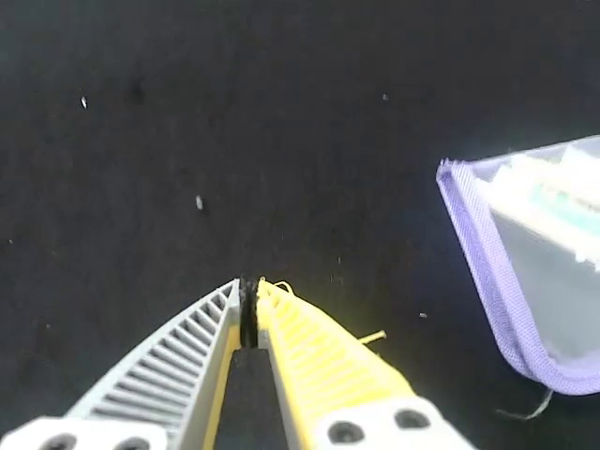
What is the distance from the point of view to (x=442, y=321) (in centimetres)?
22.7

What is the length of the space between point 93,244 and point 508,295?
227mm

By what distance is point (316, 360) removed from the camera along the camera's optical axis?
0.097m

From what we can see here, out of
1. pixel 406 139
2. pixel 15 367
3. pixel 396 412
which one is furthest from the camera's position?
pixel 406 139

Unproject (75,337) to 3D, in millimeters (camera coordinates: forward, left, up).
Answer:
(227, 113, -62)

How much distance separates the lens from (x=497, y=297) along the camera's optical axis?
8.38 inches

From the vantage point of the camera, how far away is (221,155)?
276 millimetres

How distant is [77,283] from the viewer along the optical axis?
24.0 cm

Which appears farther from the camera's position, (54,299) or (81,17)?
(81,17)

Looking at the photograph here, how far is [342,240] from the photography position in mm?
249

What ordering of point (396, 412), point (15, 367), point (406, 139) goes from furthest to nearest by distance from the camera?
point (406, 139) > point (15, 367) > point (396, 412)

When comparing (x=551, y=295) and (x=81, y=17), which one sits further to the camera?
(x=81, y=17)

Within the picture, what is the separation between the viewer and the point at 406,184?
26.3 centimetres

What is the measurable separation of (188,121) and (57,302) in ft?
0.450

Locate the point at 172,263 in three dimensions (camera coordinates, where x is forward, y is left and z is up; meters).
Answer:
(0.245, 0.067, -0.025)

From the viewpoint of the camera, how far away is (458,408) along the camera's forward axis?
20.9cm

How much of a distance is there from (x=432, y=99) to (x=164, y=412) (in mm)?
267

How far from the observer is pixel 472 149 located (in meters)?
0.270

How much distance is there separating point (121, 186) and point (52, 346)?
3.92 inches

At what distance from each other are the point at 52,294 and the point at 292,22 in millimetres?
246

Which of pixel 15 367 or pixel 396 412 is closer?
pixel 396 412

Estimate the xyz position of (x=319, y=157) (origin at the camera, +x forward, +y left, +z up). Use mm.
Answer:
(273, -19, 41)

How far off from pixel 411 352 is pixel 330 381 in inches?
5.72
